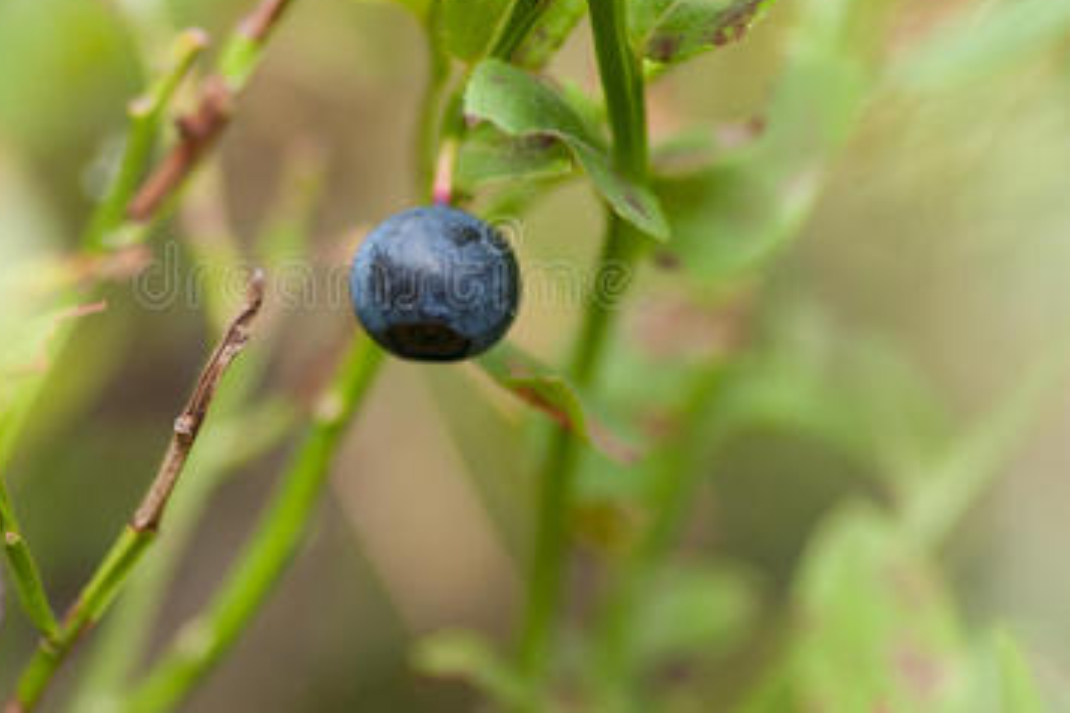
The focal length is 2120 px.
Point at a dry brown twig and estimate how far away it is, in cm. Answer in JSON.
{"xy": [196, 410], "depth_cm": 9.9}
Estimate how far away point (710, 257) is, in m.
0.131
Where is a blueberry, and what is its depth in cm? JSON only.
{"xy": [434, 284], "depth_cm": 10.4}
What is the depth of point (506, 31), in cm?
10.5
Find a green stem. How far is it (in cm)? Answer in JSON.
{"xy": [7, 521], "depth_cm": 10.4}
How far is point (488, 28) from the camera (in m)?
0.106
